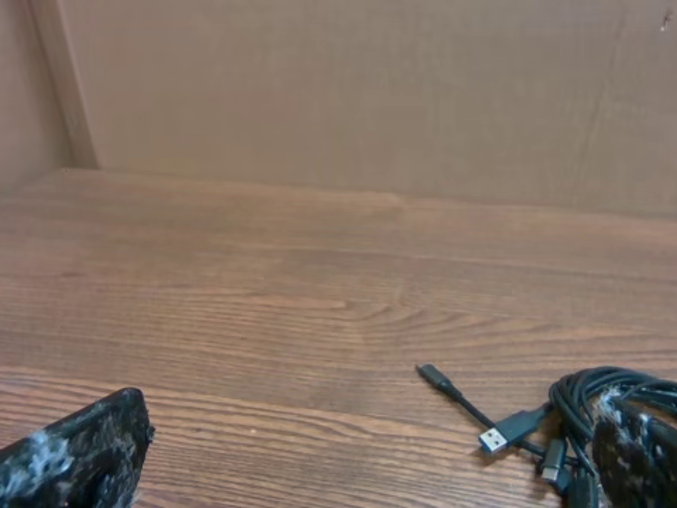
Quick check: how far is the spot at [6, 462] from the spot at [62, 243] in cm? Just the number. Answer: 50.8
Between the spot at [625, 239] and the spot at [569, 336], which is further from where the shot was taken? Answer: spot at [625, 239]
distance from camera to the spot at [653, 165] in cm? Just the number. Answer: 53.4
